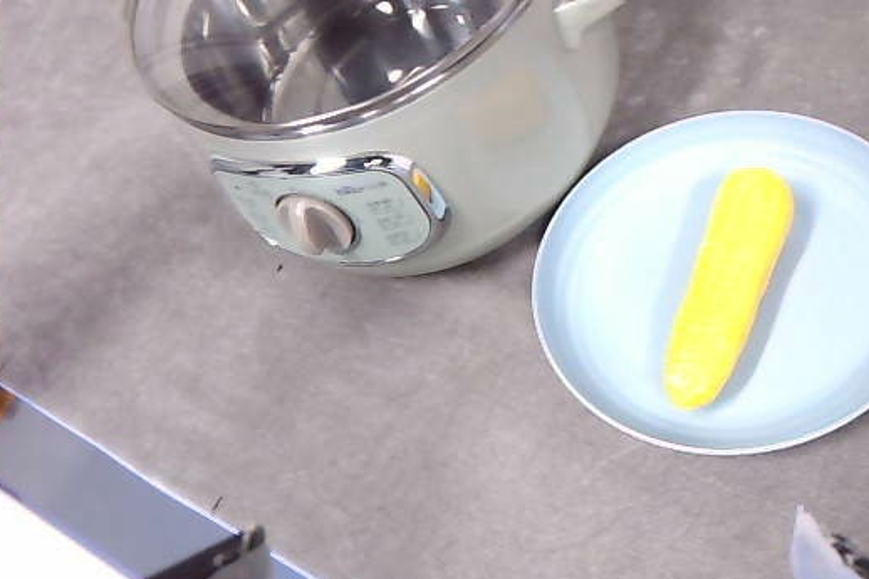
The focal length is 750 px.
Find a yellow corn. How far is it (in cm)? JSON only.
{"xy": [728, 282], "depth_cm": 36.3}
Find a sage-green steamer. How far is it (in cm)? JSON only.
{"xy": [494, 118], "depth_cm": 36.1}
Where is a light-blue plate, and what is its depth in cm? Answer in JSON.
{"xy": [591, 286], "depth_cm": 42.0}
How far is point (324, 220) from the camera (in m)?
0.38
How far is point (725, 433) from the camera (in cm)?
36.7
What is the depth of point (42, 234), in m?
0.56
